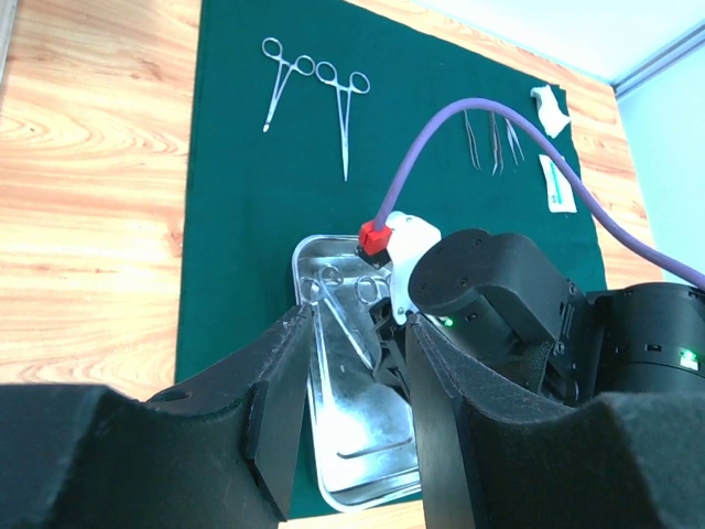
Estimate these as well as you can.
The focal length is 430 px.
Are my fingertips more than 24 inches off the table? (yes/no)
No
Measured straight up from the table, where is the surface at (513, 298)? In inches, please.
9.9 inches
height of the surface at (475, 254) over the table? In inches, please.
9.1 inches
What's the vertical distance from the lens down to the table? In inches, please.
15.7 inches
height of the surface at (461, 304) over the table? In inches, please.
9.1 inches
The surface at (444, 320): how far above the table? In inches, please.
8.4 inches
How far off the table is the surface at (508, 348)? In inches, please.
8.7 inches
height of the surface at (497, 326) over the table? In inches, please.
9.0 inches
